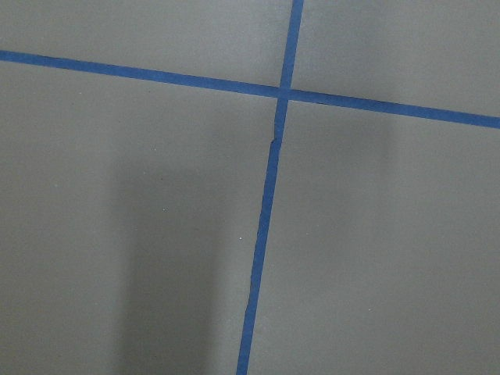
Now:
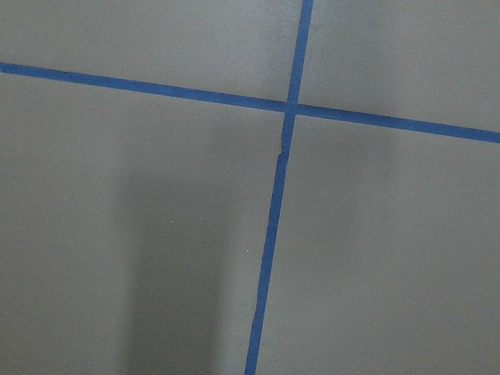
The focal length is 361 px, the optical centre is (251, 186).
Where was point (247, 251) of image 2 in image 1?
[240, 238]
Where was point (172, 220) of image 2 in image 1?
[164, 208]
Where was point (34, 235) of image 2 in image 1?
[25, 224]
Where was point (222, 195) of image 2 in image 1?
[214, 182]
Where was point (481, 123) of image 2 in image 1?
[476, 108]
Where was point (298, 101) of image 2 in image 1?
[291, 87]
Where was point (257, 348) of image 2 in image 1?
[251, 335]
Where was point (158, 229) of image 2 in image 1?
[150, 217]
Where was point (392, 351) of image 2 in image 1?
[386, 337]
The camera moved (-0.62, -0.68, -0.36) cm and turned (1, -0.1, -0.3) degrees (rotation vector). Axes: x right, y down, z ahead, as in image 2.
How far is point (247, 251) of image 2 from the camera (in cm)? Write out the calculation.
Same point in image 1: (240, 238)
Lens distortion: small
Corrected for the turn = (240, 238) rotated by (-1, 0.1, 0.3) degrees = (240, 244)
Shift in x = 240 − 247 = -7 px, too small to triangulate
Estimated depth ≈ 35.2 cm
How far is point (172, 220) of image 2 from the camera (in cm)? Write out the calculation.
Same point in image 1: (164, 208)
Lens distortion: small
Corrected for the turn = (164, 208) rotated by (-1, 0.1, 0.3) degrees = (164, 214)
Shift in x = 164 − 172 = -8 px, too small to triangulate
Estimated depth ≈ 35.4 cm
